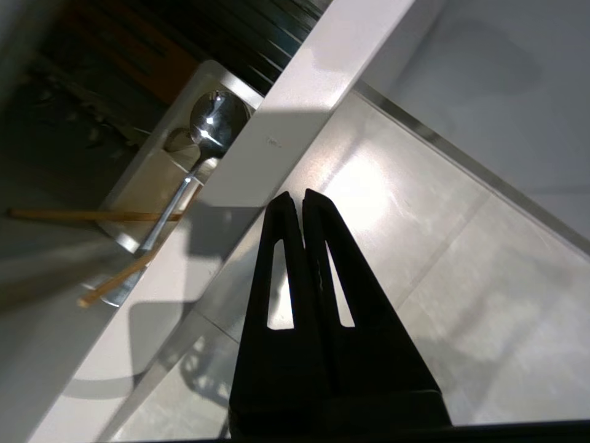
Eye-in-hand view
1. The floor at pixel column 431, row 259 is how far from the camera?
35.4 in
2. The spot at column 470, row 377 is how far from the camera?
35.4 in
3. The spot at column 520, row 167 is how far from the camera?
25.7 in
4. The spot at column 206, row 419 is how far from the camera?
35.8 in
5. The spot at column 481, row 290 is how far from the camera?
35.1 in
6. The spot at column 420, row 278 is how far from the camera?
35.6 in
